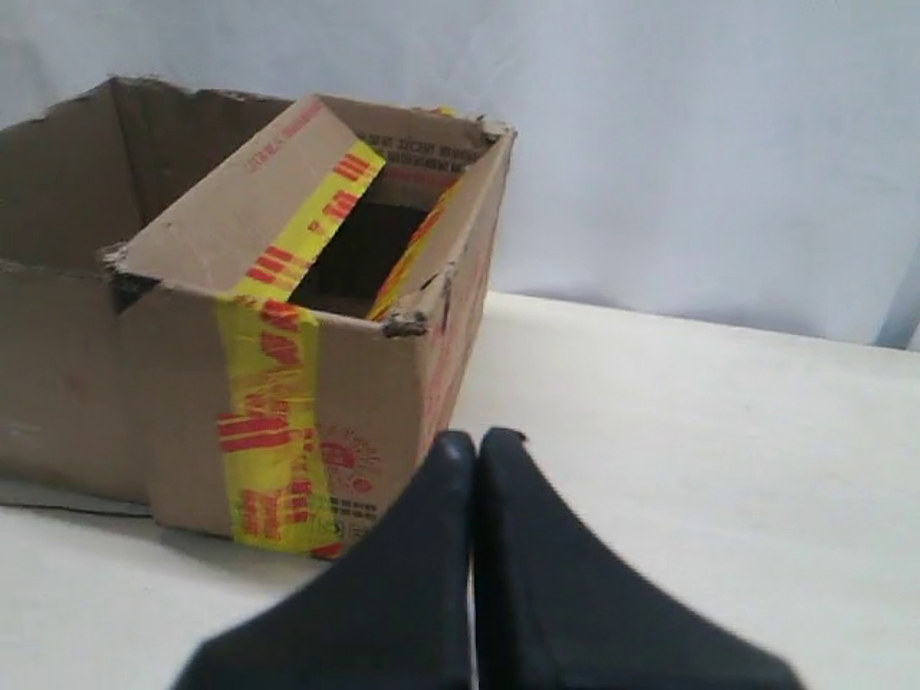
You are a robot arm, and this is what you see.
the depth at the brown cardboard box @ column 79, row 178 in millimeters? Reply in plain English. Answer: 651mm from the camera.
